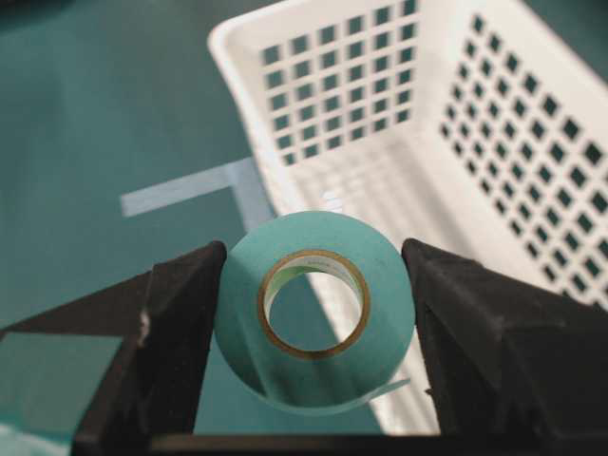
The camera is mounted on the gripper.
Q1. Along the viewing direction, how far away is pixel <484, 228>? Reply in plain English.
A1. It's about 360 millimeters away.

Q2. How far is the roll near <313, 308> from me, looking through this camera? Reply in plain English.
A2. The camera is 344 millimeters from the roll near <313, 308>.

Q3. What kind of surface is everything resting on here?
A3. A dark green, flat surface

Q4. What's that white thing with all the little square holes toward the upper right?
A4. It's a white basket with perforated sides.

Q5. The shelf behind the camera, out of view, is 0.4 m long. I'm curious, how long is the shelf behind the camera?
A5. The shelf behind the camera is 0.4 m long.

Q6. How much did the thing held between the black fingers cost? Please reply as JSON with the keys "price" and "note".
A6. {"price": null, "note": "The photo can't show what it cost."}

